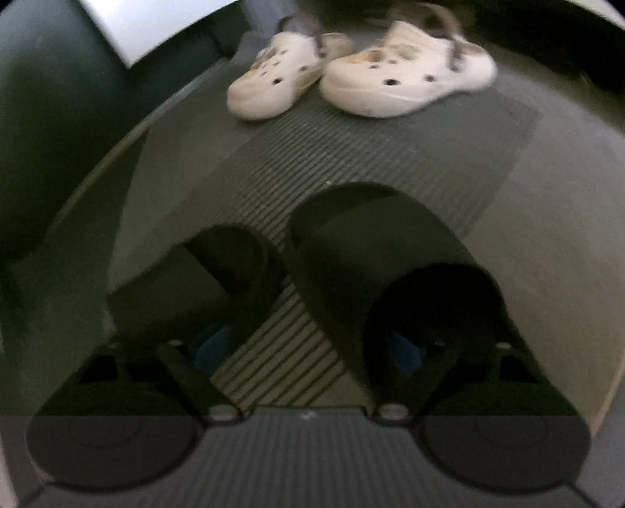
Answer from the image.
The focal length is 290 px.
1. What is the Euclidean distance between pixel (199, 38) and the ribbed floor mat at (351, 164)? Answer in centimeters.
65.2
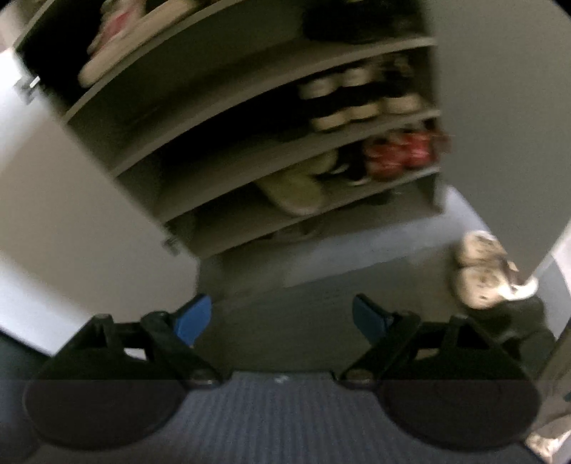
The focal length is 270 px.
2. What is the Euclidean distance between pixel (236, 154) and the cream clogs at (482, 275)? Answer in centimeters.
66.4
